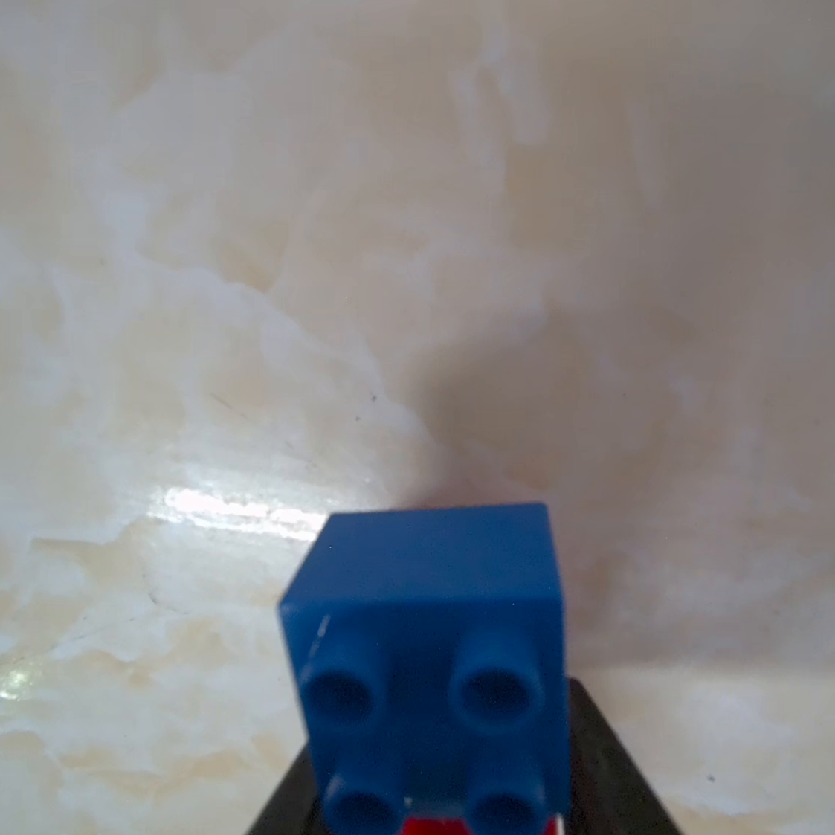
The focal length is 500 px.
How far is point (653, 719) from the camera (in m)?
0.109
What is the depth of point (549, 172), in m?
0.076
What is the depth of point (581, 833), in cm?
7.2
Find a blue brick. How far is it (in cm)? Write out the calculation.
Pixel: (421, 608)
Edge pixels: (297, 687), (564, 673)
Size in the image = √((564 - 297)² + (687 - 673)²) = 267 px
Real size ≈ 3.0 cm
Depth = focal length · real size / size in the image = 500 · 3.0 / 267 = 5.6 cm
